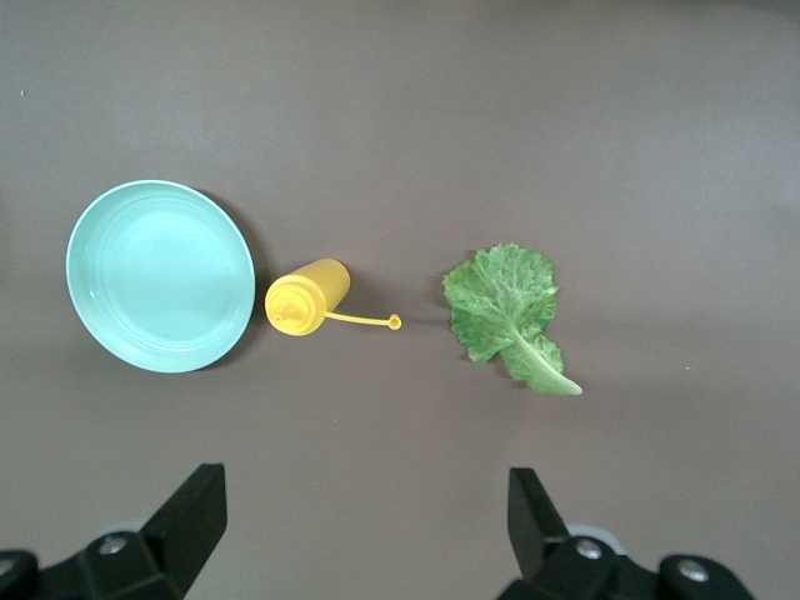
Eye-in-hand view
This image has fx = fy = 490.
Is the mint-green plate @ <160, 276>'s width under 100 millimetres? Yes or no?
no
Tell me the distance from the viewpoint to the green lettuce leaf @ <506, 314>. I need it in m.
0.484 metres
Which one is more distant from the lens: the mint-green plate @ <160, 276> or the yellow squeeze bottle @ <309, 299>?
the mint-green plate
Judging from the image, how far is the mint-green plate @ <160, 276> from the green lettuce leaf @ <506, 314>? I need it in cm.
36.5 centimetres
